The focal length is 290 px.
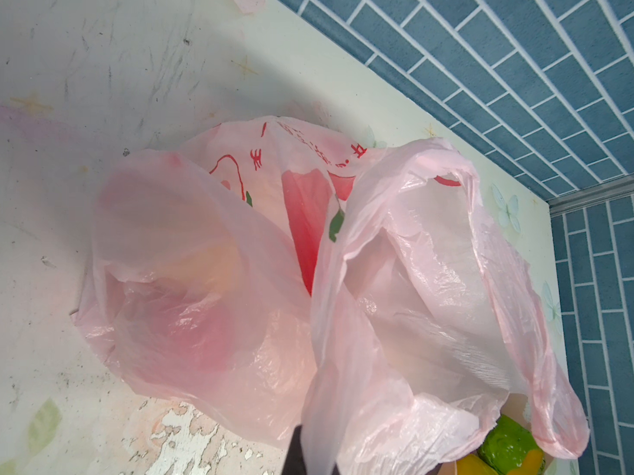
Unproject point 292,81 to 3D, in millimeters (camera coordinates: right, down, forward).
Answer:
(-32, -178, 381)

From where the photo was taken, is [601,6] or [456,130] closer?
[601,6]

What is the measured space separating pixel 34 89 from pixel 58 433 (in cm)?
24.3

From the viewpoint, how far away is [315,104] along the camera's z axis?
0.394 metres

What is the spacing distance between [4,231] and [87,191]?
58 millimetres

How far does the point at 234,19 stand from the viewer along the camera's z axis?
1.168ft

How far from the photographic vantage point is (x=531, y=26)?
0.431m

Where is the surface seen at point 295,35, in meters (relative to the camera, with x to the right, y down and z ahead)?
(-0.029, -0.241, 0.403)

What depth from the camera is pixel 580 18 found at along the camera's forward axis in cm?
41.8

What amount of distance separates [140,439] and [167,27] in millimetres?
355

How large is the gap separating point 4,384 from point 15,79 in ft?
0.689

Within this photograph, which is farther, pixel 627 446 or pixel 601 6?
pixel 627 446

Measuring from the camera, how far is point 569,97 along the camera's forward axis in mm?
523

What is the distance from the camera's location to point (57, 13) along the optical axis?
0.842ft

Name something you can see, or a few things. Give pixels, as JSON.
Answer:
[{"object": "plastic bag", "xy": [195, 300]}, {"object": "reddish mass", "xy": [208, 345]}]

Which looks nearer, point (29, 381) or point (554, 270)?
point (29, 381)

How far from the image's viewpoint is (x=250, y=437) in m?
0.210

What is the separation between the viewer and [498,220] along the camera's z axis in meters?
0.605
